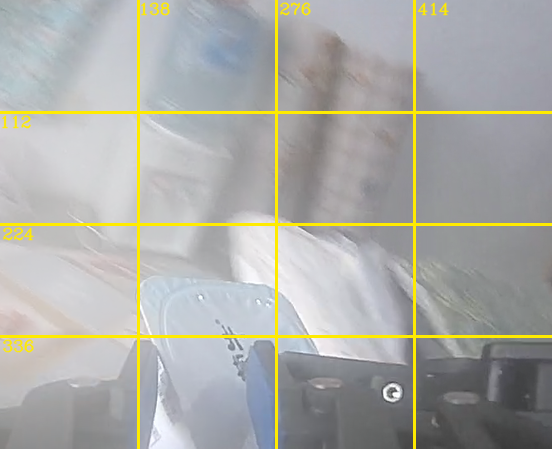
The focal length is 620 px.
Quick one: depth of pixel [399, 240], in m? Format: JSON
{"estimate_m": 2.37}

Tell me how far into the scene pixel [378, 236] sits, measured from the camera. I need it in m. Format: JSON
{"estimate_m": 2.31}

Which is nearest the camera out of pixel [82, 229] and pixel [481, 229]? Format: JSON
{"estimate": "pixel [82, 229]"}

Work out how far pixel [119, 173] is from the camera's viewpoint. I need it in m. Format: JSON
{"estimate_m": 1.78}

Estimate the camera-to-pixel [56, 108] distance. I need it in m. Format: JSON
{"estimate_m": 1.73}

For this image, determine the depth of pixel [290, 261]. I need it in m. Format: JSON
{"estimate_m": 0.66}

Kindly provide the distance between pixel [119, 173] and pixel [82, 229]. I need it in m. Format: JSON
{"estimate_m": 0.20}

